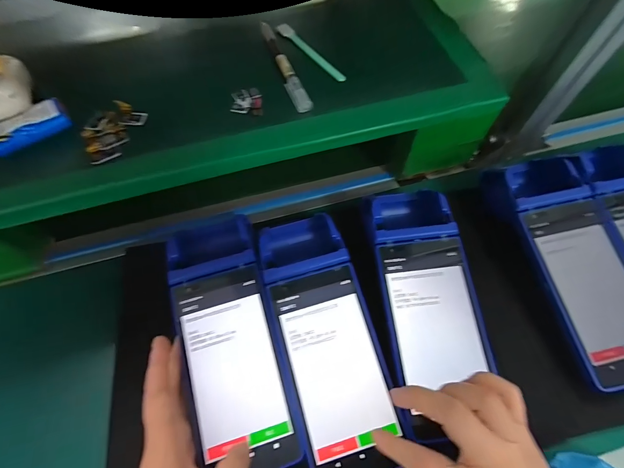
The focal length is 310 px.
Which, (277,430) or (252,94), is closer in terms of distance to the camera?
(277,430)

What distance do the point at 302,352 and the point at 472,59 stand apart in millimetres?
331

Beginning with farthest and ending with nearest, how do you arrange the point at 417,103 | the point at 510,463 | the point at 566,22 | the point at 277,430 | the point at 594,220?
the point at 417,103 → the point at 594,220 → the point at 566,22 → the point at 277,430 → the point at 510,463

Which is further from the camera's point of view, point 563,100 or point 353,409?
point 563,100

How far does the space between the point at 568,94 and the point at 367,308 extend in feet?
0.96

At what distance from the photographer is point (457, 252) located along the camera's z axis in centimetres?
28.2

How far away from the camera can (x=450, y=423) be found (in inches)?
7.56

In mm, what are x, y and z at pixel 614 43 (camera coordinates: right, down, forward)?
(254, -160, 257)

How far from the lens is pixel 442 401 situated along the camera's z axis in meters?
0.20

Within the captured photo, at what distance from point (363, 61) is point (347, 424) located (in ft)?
1.30

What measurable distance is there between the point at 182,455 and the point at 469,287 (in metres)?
0.26

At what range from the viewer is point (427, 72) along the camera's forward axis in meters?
0.34

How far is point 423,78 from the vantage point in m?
0.35

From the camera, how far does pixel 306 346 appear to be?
0.26 metres

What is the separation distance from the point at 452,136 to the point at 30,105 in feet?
1.34

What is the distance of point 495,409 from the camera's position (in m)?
0.20

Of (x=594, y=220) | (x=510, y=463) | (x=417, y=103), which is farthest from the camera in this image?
(x=417, y=103)

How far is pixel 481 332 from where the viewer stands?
262mm

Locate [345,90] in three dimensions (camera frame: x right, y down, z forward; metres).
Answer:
(0.044, -0.190, 0.406)

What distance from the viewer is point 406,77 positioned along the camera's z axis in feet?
1.19

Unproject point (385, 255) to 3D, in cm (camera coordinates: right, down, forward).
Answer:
(6.8, 2.0, 28.4)

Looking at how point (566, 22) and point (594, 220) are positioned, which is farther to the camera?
point (594, 220)

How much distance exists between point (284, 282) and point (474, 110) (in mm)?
244
